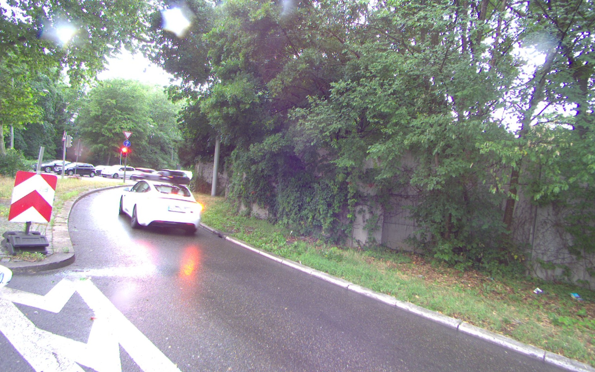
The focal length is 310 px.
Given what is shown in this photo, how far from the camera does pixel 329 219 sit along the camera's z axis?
29.8 feet

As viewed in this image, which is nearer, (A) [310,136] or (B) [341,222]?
(A) [310,136]

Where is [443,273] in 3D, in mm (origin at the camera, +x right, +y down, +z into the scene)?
(3316, 1744, 7003)

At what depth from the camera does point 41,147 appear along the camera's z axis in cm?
5012

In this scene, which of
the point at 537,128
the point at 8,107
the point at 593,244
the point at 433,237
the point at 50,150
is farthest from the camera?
the point at 50,150

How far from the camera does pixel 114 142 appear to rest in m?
53.1

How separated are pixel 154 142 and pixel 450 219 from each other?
69.6 metres

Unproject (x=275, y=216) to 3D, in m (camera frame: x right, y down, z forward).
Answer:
(-1.02, 0.92, 13.37)

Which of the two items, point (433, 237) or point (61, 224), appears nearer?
point (61, 224)

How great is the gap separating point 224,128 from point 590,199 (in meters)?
9.92

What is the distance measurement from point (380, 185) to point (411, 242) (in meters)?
2.37

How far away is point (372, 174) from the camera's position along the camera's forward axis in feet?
28.7

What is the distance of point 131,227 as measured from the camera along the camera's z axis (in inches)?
353

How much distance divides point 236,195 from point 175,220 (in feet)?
18.9

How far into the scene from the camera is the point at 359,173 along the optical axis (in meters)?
7.97

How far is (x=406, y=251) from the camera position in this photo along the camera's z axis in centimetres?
988

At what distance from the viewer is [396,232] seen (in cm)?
1017

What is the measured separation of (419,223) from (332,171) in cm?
296

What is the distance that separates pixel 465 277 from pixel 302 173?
210 inches

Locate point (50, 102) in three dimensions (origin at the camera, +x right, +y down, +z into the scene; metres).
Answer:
(-38.50, -13.62, 47.33)

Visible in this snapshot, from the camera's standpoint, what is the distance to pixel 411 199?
10087mm

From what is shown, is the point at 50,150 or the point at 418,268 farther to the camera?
the point at 50,150

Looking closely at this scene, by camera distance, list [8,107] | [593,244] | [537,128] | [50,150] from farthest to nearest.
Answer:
[50,150] > [8,107] > [593,244] > [537,128]
